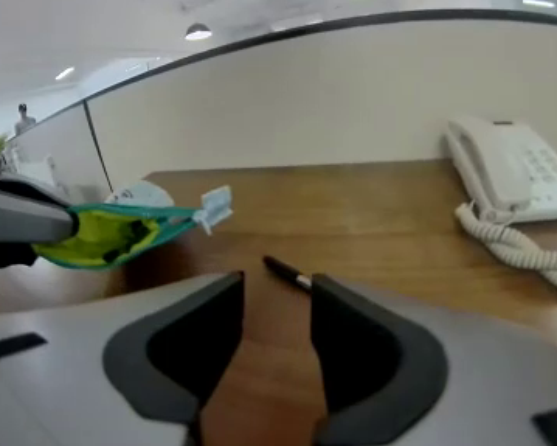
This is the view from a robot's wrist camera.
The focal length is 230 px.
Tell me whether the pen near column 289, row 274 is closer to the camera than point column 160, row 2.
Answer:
Yes
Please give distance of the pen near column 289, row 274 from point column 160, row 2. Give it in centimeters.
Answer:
The pen near column 289, row 274 and point column 160, row 2 are 546.4 centimeters apart.
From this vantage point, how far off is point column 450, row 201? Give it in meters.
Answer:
The distance from the camera to point column 450, row 201 is 0.273 meters.
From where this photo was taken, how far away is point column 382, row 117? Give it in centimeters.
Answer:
The distance from the camera to point column 382, row 117 is 37.3 centimeters.
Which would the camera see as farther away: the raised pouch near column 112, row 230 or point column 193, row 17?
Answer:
Of the two, the raised pouch near column 112, row 230 and point column 193, row 17, the farther is point column 193, row 17.
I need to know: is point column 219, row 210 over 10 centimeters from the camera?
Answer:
Yes
